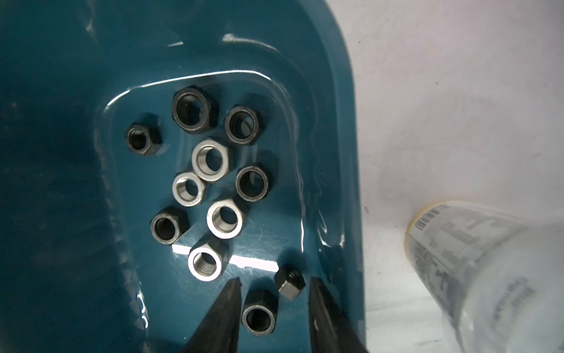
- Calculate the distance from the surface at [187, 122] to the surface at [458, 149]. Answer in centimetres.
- around 15.8 cm
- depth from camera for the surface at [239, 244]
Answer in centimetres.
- around 13.7 cm
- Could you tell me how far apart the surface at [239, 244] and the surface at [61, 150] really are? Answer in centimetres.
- around 11.6 cm
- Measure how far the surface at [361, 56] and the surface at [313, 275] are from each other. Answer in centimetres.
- around 12.9 cm
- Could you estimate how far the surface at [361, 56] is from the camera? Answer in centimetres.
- around 11.2 cm
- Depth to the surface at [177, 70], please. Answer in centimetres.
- around 11.7 cm
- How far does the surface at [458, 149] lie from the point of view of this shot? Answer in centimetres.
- around 11.4 cm
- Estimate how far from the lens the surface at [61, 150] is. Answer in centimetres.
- around 11.4 cm
